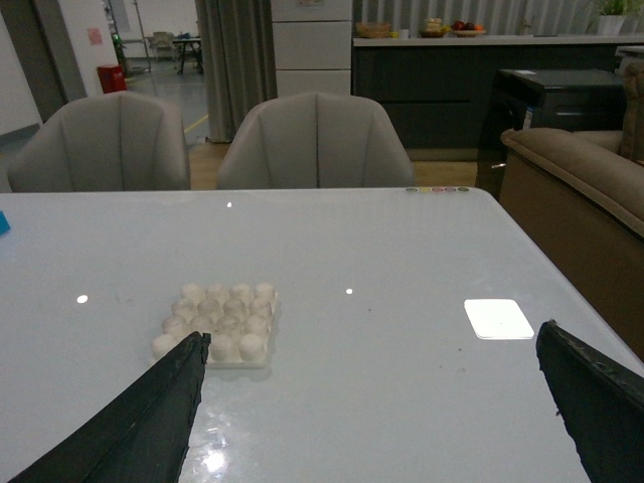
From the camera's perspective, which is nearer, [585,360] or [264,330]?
[585,360]

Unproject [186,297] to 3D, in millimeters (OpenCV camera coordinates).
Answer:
(-183, 69, 540)

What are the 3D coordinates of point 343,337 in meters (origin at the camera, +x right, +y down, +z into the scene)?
(0.026, 0.110, 0.483)

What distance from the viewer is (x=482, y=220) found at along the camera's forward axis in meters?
0.76

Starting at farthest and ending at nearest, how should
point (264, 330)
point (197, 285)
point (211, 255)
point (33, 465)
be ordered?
point (211, 255), point (197, 285), point (264, 330), point (33, 465)

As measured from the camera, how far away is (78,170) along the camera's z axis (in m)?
1.04

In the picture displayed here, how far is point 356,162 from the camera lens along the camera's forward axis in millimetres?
1009

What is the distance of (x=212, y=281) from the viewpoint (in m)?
0.59

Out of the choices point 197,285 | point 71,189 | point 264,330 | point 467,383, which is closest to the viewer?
point 467,383

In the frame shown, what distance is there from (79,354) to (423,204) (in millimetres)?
642

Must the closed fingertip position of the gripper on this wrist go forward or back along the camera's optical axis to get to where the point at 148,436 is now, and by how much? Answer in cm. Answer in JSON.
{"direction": "back", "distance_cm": 2.7}

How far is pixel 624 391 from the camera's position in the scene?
73mm

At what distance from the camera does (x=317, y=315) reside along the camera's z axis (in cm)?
51.8

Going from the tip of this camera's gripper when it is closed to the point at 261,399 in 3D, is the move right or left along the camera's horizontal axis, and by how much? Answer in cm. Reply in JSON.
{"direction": "left", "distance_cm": 7.0}

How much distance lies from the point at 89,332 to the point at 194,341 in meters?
0.47

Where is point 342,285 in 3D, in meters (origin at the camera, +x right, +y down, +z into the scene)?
(0.029, 0.056, 0.579)

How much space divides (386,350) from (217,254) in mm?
336

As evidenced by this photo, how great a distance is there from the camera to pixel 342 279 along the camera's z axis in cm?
59.3

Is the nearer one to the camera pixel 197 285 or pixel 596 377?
pixel 596 377

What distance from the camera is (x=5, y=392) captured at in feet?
1.34

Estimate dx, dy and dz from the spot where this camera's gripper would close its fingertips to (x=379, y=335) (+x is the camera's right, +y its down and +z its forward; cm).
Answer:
(6.2, 8.6, 38.7)

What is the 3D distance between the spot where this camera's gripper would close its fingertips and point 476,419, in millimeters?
346

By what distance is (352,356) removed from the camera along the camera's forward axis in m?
0.46

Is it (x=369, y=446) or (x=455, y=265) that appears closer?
(x=369, y=446)

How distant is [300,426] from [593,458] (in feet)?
1.09

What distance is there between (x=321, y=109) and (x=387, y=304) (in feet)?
2.00

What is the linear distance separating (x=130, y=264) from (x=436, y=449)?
51.7 centimetres
